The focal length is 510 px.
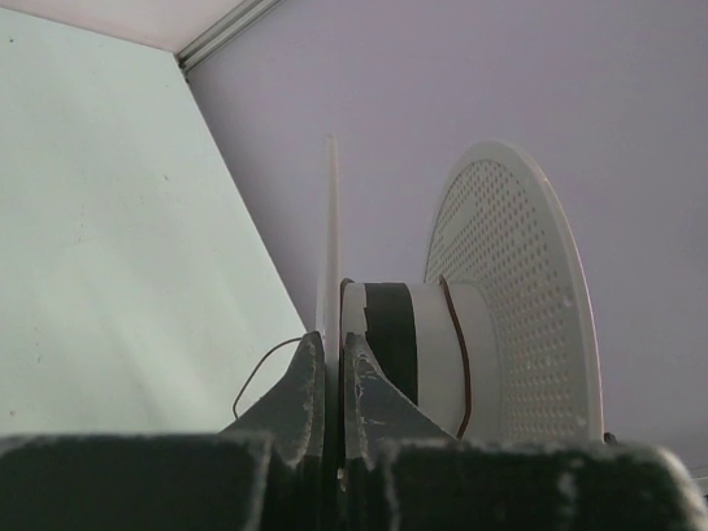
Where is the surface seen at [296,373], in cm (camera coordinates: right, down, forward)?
(-1.2, 2.3, 10.8)

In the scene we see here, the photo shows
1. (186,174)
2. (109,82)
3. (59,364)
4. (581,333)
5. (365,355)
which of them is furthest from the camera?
(186,174)

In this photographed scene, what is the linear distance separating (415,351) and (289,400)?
111mm

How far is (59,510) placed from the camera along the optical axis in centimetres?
3.1

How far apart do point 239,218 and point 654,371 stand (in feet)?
2.423

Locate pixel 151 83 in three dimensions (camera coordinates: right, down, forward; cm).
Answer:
(-33.2, -29.8, 82.6)

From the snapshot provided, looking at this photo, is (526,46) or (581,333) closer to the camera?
(581,333)

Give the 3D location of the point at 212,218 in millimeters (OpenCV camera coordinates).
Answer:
(-232, -78, 826)

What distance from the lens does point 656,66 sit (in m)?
0.742

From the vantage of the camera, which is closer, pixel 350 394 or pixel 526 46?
pixel 350 394

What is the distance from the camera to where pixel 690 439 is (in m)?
0.826

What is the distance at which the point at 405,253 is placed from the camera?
3.023 ft

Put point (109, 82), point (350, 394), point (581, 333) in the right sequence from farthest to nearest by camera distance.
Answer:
1. point (109, 82)
2. point (581, 333)
3. point (350, 394)

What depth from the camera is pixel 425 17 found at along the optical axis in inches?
32.74

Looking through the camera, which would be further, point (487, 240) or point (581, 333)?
point (487, 240)

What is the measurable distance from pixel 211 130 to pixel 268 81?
0.154m

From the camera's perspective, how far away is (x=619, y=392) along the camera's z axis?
850 millimetres

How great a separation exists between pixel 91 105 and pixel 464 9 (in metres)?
0.577

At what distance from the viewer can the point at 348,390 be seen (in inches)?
3.85

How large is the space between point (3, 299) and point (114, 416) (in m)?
0.163

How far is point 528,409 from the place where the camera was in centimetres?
17.2

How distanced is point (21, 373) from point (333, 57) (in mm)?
690

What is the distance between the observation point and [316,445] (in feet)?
0.231
